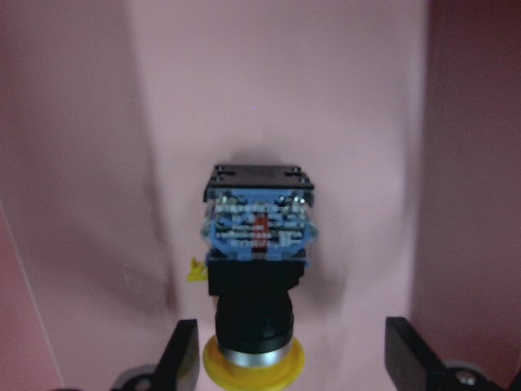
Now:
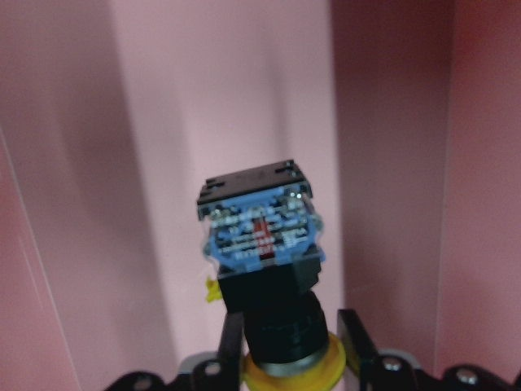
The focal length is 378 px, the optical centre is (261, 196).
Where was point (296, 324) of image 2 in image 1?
moved
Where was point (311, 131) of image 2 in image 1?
[389, 93]
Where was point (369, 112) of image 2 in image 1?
[475, 67]
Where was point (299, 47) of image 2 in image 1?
out of view
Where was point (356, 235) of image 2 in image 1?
[435, 240]
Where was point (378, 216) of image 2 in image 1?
[469, 216]
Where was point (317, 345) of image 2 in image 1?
moved
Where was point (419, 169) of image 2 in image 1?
out of view
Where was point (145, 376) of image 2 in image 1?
on the gripper
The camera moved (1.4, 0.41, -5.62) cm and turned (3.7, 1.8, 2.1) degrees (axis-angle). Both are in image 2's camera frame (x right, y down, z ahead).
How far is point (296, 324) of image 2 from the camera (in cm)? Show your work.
Match in image 1: it moved, so can't triangulate
Depth: about 11.9 cm
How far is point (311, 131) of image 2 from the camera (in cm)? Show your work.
Match in image 1: (389, 93)
Lens distortion: small
With the camera's turn undone = (389, 93) rotated by (-3.7, -1.8, -2.1) degrees = (371, 115)
Disparity in x = 371 - 311 = 60 px
Pixels from centre = 371 - 261 = 110 px
Depth = (focal length * move right - pixels from centre * move ahead) / disparity = (378 * 1.4 - 110 * (-5.62)) / 60 = (529.2 - (-618.2)) / 60 = 1147.4 / 60 = 19.1 cm
